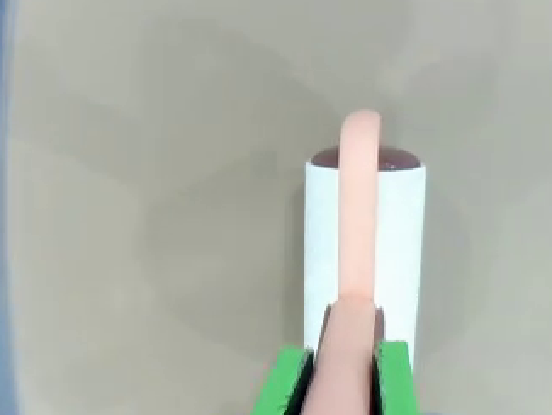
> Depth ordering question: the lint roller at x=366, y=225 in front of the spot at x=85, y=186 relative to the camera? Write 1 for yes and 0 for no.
1
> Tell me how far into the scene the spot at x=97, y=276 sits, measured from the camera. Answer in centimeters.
approx. 27.3 centimeters
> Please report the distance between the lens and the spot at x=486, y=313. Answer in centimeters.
approx. 29.5 centimeters
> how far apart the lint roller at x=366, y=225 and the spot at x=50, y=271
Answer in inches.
approx. 6.2 inches
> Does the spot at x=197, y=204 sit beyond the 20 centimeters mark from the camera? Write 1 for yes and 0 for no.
1
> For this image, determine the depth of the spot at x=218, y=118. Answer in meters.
approx. 0.261 meters
